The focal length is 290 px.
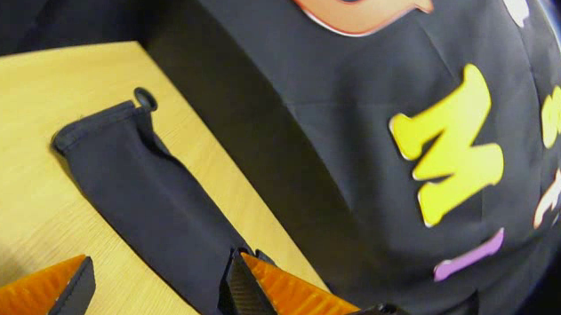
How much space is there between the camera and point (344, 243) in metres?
0.701

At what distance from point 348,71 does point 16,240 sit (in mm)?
585

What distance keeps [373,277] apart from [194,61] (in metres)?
0.811

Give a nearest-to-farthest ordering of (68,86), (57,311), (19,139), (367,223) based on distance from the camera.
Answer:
(57,311)
(19,139)
(68,86)
(367,223)

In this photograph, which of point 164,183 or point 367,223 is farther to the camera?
point 367,223

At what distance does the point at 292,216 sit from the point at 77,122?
536 mm

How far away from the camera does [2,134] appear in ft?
0.591

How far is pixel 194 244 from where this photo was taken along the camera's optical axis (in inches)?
14.14

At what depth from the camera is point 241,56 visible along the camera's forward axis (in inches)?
20.10

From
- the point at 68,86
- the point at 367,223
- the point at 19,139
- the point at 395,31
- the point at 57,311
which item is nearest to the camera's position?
the point at 57,311

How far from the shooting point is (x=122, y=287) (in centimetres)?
23.2

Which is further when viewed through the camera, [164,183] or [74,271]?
[164,183]

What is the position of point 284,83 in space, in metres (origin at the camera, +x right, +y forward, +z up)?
(0.013, 0.535, 0.158)

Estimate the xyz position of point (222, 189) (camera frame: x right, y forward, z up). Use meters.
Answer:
(-0.110, 0.538, -0.070)

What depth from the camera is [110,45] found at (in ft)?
1.483

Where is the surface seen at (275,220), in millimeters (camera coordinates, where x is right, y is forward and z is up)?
(-7, 685, -173)

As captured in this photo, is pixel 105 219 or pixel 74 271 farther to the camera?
pixel 105 219

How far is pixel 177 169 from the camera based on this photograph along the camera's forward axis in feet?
1.312

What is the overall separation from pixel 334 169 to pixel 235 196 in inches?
8.67

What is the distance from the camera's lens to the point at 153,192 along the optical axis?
33.9cm

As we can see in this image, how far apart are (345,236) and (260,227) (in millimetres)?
237

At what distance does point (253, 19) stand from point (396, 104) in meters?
0.338

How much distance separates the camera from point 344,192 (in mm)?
629
